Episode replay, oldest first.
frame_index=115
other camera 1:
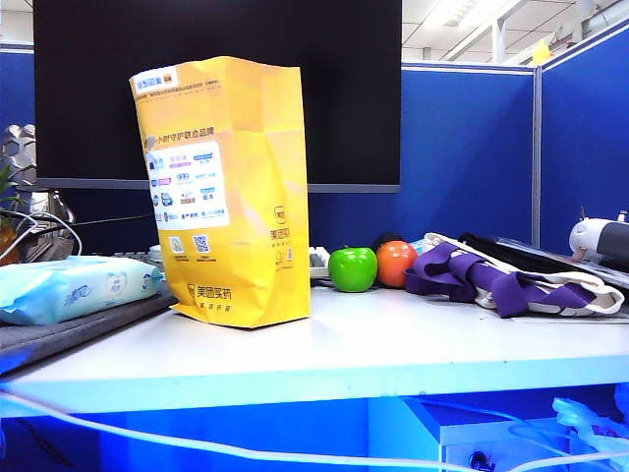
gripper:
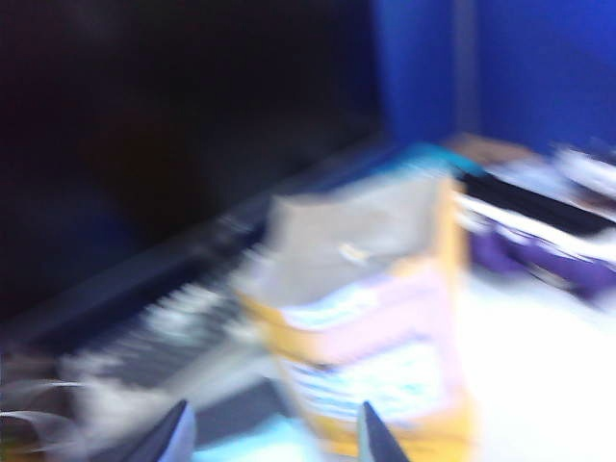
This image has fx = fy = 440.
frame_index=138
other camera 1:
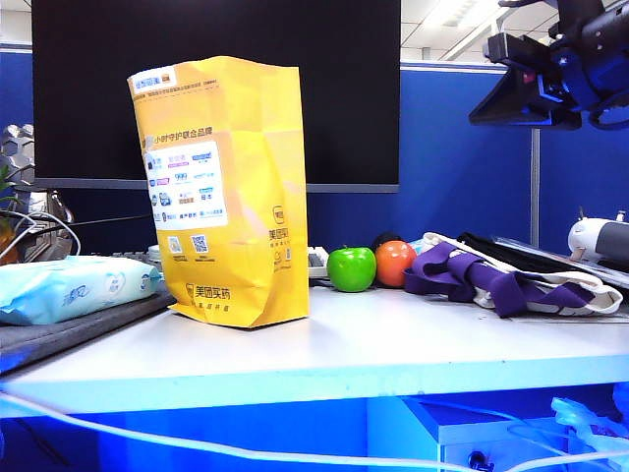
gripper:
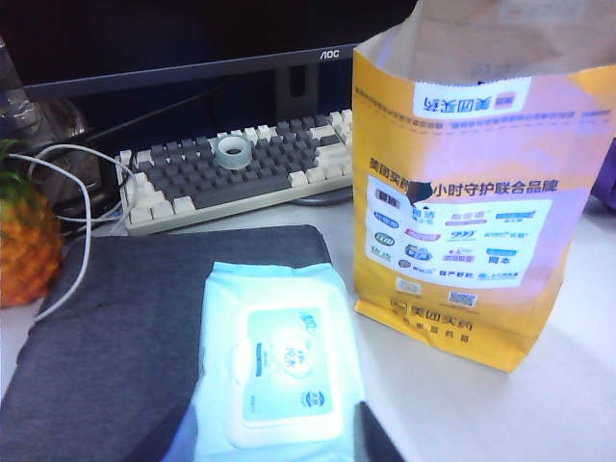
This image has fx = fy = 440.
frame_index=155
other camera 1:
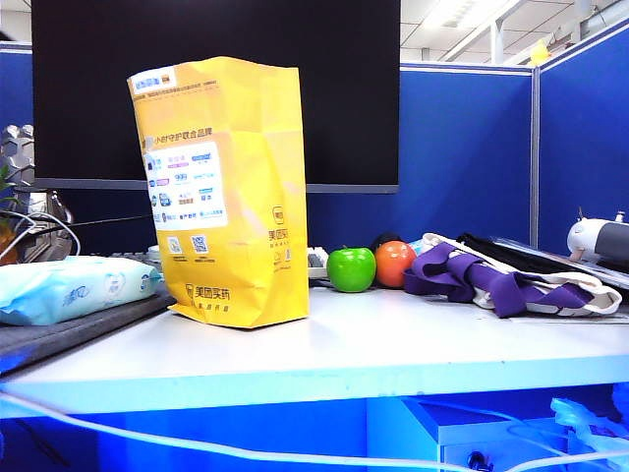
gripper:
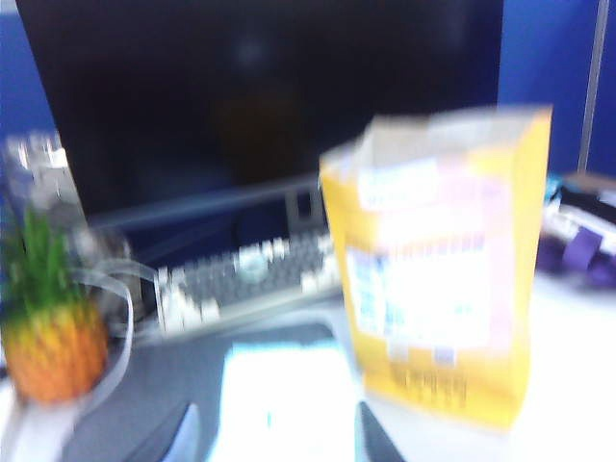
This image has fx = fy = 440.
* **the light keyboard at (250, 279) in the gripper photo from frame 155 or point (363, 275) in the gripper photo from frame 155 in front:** point (363, 275) in the gripper photo from frame 155
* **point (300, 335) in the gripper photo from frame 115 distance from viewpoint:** 31 cm
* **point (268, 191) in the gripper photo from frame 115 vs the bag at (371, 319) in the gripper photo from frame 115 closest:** the bag at (371, 319) in the gripper photo from frame 115
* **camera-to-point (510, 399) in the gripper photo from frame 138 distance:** 37 cm
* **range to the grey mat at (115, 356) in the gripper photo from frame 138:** 37 cm
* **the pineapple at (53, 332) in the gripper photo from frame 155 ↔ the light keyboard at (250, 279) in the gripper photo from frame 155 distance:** 26 cm
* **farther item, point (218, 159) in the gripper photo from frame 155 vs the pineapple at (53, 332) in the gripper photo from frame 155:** point (218, 159) in the gripper photo from frame 155
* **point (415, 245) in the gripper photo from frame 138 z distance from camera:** 30 cm
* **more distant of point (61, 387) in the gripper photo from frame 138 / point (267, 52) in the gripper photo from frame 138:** point (267, 52) in the gripper photo from frame 138
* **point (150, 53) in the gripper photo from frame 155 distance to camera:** 49 cm
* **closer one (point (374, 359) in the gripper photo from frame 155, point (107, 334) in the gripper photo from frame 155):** point (374, 359) in the gripper photo from frame 155
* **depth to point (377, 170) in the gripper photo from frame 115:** 89 cm
